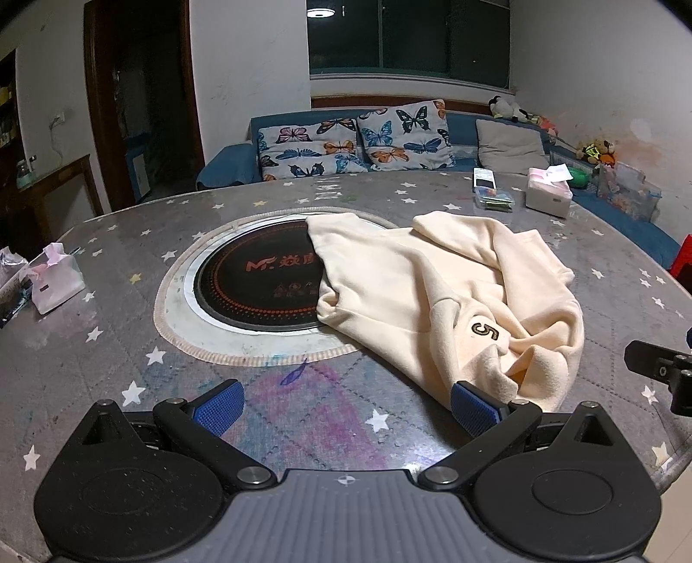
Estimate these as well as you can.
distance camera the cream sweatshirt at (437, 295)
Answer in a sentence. The distance from the camera to the cream sweatshirt at (437, 295) is 0.219m.
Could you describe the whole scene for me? A cream garment lies crumpled on a large grey table with a star pattern, next to a round black panel set into the tabletop. Behind the table is a blue sofa with patterned cushions and some soft toys, against pale walls with a dark window and an open doorway. Black gripper fingers with blue pads reach in from the bottom of the view.
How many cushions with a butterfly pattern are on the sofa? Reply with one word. Two
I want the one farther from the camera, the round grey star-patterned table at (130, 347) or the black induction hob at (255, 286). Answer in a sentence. Out of the round grey star-patterned table at (130, 347) and the black induction hob at (255, 286), the one further from the camera is the black induction hob.
